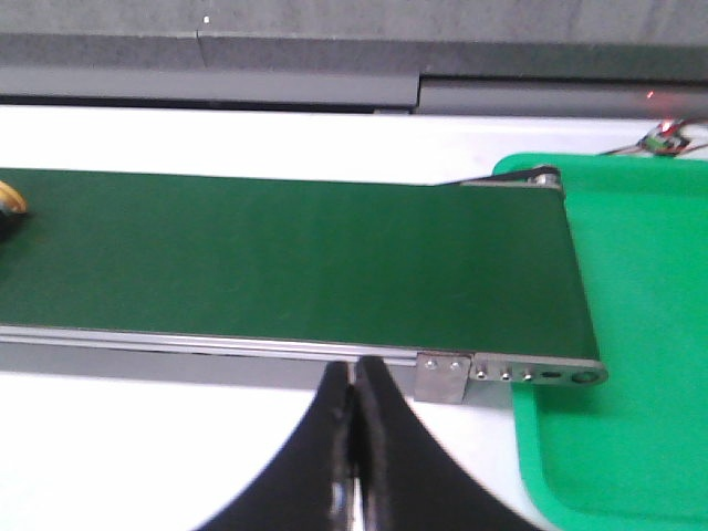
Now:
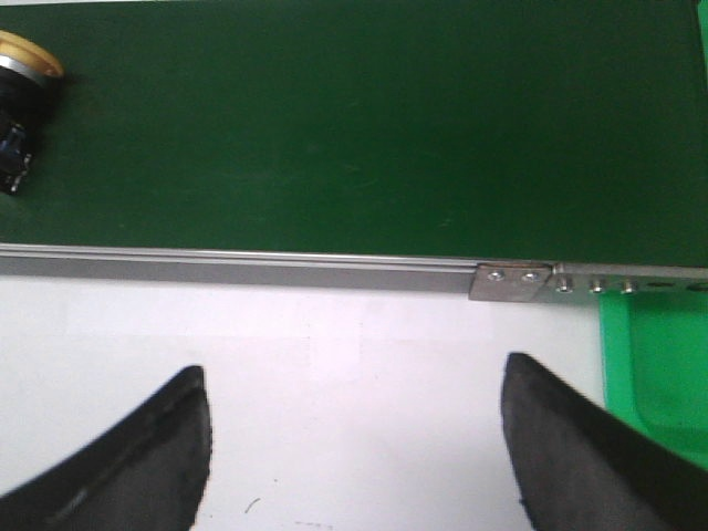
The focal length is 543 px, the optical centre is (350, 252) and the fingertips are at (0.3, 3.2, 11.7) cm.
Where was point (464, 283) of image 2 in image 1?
[408, 380]
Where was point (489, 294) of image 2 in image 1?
[429, 393]
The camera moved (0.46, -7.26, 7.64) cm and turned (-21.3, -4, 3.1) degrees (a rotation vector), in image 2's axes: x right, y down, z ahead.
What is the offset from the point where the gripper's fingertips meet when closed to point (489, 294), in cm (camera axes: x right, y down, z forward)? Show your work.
In image 1: (429, 393)
Lens distortion: small
Without the rotation = (429, 393) rotated by (21.3, 4, -3.1) degrees = (468, 183)
Parallax in y = 183 − 294 = -111 px
Pixels from centre = 183 − 252 = -69 px
Depth = (focal length × move down − pixels from centre × move ahead) ÷ parallax = (543 × (-7.26) − (-69) × 7.64) ÷ (-111) = (-3942.18 − (-527.16)) ÷ (-111) = -3415.02 ÷ (-111) = 30.8 cm
Right of the camera = (x − centre x) × depth ÷ focal length = (489 − 350) × 30.8 ÷ 543 = 7.9 cm
Down from the camera = (y − centre y) × depth ÷ focal length = (294 − 252) × 30.8 ÷ 543 = 2.4 cm
From the fingertips = (right, down, depth) − fingertips = (7.9, 2.4, 30.8) − (0.3, 3.2, 11.7) = (7.6, -0.8, 19.1) cm
Between the fingers? no
